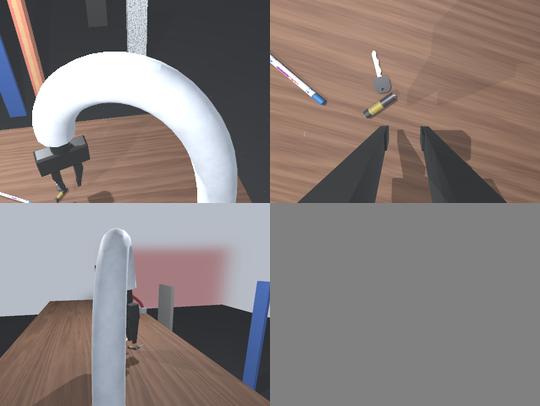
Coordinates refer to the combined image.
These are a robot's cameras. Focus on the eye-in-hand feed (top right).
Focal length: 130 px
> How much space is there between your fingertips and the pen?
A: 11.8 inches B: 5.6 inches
B
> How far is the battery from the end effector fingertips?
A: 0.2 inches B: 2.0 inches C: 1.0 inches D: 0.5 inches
B
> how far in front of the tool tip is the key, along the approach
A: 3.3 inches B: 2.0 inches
B
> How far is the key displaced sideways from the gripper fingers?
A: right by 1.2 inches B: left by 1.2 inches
B
